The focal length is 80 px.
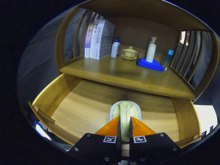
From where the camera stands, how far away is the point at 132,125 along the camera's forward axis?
0.096 metres

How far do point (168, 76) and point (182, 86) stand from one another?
8.3cm

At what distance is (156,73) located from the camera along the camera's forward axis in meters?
0.269

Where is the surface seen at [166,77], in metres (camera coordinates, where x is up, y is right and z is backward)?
(0.028, 0.228, -0.245)

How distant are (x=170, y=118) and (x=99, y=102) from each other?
293mm

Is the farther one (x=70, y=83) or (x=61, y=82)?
(x=70, y=83)

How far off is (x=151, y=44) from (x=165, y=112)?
1.284ft

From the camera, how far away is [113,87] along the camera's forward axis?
345 mm

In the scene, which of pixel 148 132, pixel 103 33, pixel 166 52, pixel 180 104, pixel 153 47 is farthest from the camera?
pixel 166 52

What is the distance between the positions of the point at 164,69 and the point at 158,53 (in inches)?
5.22

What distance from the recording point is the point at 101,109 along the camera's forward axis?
24.4cm

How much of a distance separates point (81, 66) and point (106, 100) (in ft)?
0.596

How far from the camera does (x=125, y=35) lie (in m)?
0.384

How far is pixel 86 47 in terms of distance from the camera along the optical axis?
0.336 m

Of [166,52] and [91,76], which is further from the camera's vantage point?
[166,52]

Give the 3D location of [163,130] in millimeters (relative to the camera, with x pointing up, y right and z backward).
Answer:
(-188, 171, -152)

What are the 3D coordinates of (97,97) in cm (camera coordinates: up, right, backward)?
(-6.8, -5.1, -28.7)

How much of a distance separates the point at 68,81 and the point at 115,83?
0.209 m

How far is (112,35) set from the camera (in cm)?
36.8

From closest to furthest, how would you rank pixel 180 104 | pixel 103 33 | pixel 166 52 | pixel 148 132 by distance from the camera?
1. pixel 148 132
2. pixel 180 104
3. pixel 103 33
4. pixel 166 52

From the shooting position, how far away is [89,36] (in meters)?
0.296

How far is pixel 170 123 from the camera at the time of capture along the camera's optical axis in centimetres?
16.8

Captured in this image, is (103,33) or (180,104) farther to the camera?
(103,33)
